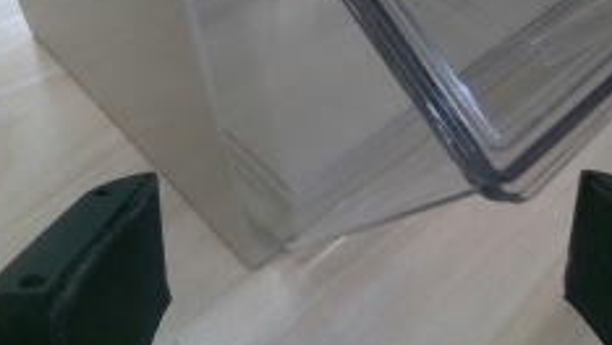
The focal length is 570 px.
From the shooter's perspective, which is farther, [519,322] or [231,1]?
[231,1]

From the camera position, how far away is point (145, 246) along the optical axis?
91 millimetres

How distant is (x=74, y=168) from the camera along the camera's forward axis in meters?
0.17

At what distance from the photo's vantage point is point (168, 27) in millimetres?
112

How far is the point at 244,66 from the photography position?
0.654ft

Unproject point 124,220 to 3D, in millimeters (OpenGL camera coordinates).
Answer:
(-27, -7, -83)

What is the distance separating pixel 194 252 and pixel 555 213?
4.23 inches

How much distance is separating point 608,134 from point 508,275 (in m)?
0.07

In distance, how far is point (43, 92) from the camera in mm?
186

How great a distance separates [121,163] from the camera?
171mm

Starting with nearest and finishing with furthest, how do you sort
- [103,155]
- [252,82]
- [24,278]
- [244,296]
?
[24,278] → [244,296] → [103,155] → [252,82]

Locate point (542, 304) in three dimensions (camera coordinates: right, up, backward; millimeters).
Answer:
(64, -36, -152)

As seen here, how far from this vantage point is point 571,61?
0.21 metres

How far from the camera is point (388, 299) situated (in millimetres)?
150

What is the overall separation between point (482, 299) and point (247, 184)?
7.1 centimetres

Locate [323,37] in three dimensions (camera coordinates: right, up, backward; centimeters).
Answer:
(0.6, 5.0, -21.1)

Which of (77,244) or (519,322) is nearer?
(77,244)

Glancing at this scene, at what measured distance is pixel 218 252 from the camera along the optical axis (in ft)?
0.51

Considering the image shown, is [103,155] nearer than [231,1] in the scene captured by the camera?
Yes

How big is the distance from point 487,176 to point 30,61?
17.4 centimetres

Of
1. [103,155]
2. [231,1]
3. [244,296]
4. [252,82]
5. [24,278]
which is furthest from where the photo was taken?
[231,1]

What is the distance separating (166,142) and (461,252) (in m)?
0.09

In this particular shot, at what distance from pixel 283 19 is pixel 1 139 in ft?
0.35
